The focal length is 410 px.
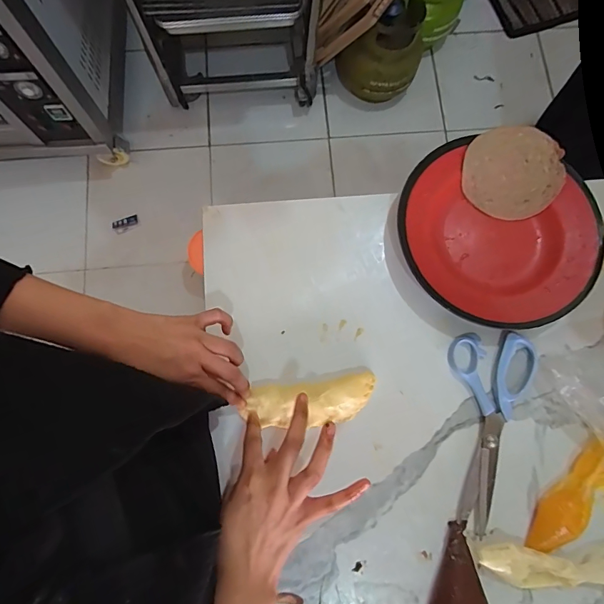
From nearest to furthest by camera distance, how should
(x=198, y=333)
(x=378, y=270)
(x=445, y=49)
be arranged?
(x=198, y=333)
(x=378, y=270)
(x=445, y=49)

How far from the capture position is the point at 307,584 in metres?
0.387

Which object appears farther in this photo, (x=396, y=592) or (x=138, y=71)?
(x=138, y=71)

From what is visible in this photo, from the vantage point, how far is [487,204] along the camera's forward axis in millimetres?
469

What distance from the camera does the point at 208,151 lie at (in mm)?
1432

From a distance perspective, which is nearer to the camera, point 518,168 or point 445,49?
point 518,168

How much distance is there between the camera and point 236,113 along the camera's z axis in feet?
4.793

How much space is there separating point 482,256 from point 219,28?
41.76 inches

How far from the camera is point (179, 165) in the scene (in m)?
1.417

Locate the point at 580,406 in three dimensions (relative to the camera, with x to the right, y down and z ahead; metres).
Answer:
(0.280, 0.105, 0.417)

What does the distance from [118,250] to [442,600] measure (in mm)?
1286

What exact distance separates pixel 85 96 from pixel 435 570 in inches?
49.86

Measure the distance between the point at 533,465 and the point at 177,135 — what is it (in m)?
1.430

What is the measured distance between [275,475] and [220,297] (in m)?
0.198

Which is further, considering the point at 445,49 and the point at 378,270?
the point at 445,49

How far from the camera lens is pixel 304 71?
4.240 feet

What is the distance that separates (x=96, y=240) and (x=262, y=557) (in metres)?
1.282

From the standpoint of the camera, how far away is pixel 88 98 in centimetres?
111.3

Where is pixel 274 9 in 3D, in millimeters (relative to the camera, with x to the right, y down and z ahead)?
(-72, -770, 1091)

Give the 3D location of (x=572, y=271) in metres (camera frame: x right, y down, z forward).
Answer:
(0.284, -0.032, 0.434)

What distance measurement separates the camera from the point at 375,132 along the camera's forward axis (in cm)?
142.7

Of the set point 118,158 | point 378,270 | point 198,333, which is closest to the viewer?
point 198,333

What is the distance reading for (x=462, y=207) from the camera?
46.8 centimetres
